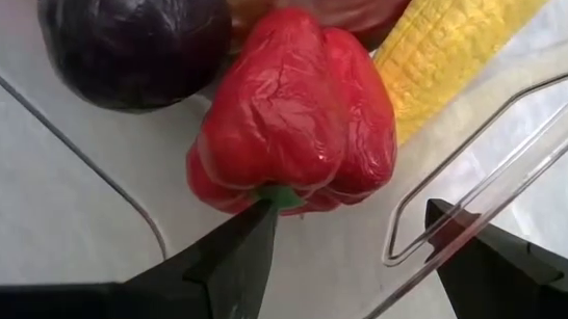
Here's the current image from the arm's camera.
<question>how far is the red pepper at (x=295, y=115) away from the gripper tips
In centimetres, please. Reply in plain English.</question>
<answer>Looks like 3.7 centimetres.</answer>
